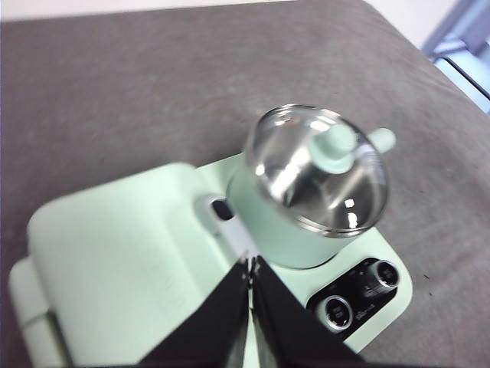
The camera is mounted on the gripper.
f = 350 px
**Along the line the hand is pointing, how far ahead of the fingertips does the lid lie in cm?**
The lid: 20.7 centimetres.

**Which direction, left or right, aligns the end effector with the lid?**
Right, judging by the image.

